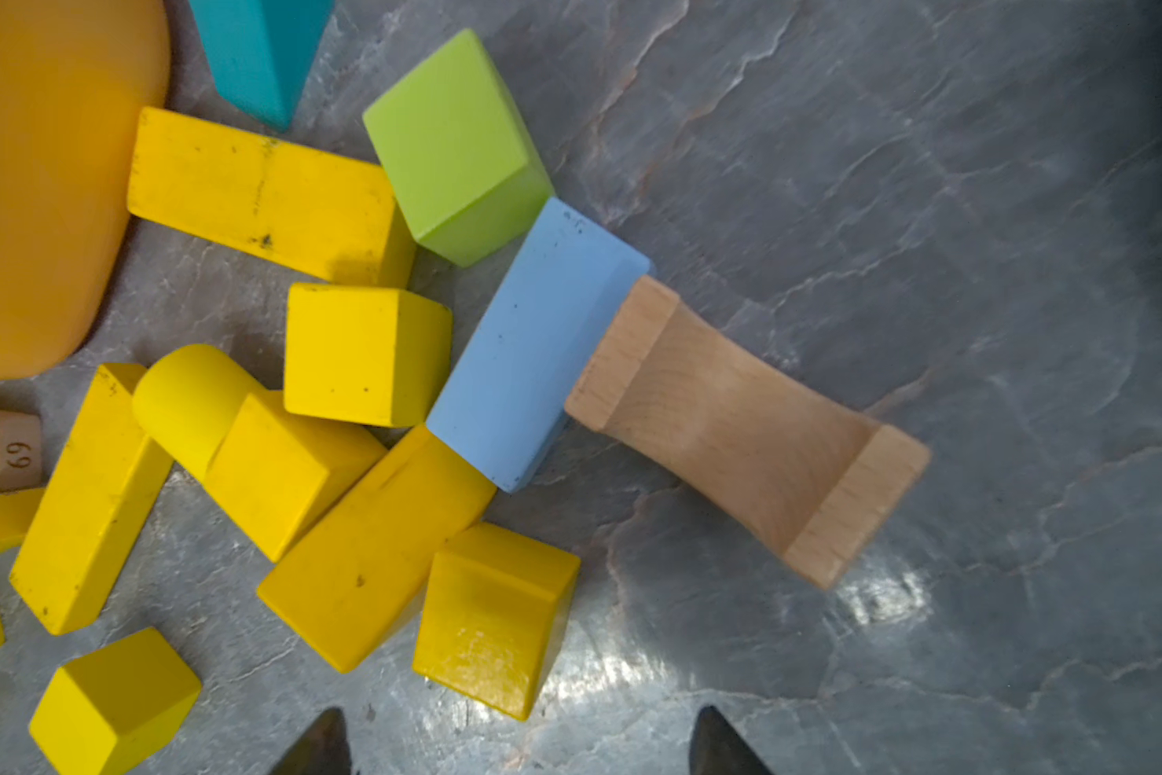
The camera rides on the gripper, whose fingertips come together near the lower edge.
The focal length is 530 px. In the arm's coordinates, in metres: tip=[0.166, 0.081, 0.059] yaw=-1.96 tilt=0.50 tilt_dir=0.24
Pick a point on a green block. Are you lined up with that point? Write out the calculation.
Green block: at (460, 161)
Going straight down, the gripper lands at: (550, 679)
Gap right in the image ≈ -0.019 m
Gap up in the image ≈ 0.105 m
Image right, in the arm's axes = (cos(yaw), sin(yaw)) = (cos(-1.96), sin(-1.96)) = (-0.379, -0.925)
Image up, in the arm's axes = (-sin(yaw), cos(yaw)) = (0.925, -0.379)
Move = gap right × image right + gap up × image up = -0.019 × (-0.379, -0.925) + 0.105 × (0.925, -0.379) = (0.104, -0.022) m
Target = tip + move = (0.166, 0.081) + (0.104, -0.022) = (0.270, 0.059) m
Distance to move = √(0.104² + (-0.022)²) = 0.106 m
Lined up (within 0.02 m)? 0.106 ≥ 0.02, so no
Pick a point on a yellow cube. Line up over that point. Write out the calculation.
Yellow cube: at (120, 698)
Going straight down, the gripper lands at: (550, 679)
Gap right in the image ≈ -0.139 m
Gap up in the image ≈ -0.030 m
Image right, in the arm's axes = (cos(yaw), sin(yaw)) = (cos(-1.96), sin(-1.96)) = (-0.379, -0.925)
Image up, in the arm's axes = (-sin(yaw), cos(yaw)) = (0.925, -0.379)
Move = gap right × image right + gap up × image up = -0.139 × (-0.379, -0.925) + (-0.030) × (0.925, -0.379) = (0.025, 0.140) m
Target = tip + move = (0.166, 0.081) + (0.025, 0.140) = (0.191, 0.221) m
Distance to move = √(0.025² + 0.140²) = 0.142 m
Lined up before moving (within 0.02 m)? 0.142 ≥ 0.02, so no
